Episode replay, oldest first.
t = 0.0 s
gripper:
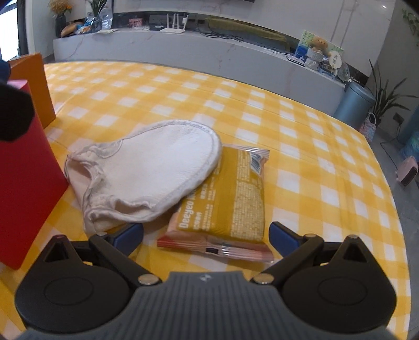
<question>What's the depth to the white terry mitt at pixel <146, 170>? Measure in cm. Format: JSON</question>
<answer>{"estimate_cm": 16.9}</answer>
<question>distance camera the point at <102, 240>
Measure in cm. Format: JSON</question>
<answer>{"estimate_cm": 7.7}</answer>
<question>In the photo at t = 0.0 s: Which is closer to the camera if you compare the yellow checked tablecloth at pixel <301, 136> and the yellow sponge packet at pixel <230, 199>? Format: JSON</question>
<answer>{"estimate": "yellow sponge packet"}</answer>
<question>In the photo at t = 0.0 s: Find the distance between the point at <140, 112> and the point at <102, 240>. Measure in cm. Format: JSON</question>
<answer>{"estimate_cm": 22.0}</answer>
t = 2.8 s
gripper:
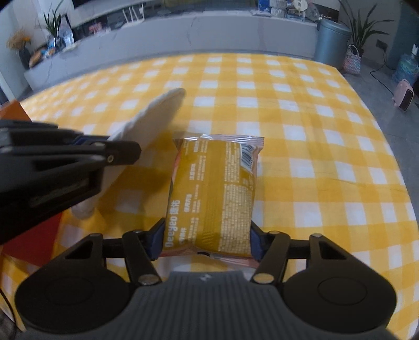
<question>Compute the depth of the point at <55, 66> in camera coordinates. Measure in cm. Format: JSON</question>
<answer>{"estimate_cm": 133.2}</answer>
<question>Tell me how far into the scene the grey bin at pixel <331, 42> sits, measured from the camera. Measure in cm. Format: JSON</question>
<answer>{"estimate_cm": 90.5}</answer>
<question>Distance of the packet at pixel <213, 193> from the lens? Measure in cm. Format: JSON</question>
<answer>{"estimate_cm": 12.6}</answer>
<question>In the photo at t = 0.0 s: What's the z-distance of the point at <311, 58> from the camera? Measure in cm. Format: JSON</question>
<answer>{"estimate_cm": 117.1}</answer>
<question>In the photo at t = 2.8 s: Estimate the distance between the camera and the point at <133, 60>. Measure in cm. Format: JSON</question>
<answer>{"estimate_cm": 135.0}</answer>
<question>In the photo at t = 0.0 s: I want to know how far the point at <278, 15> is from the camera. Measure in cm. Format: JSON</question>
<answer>{"estimate_cm": 109.1}</answer>
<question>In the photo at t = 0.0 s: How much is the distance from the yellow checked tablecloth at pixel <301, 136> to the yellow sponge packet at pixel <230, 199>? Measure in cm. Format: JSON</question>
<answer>{"estimate_cm": 20.5}</answer>
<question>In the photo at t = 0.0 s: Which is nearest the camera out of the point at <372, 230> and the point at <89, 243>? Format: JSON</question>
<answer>{"estimate": "point at <89, 243>"}</answer>
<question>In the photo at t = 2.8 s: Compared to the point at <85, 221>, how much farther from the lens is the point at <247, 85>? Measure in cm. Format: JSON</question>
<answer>{"estimate_cm": 10.7}</answer>
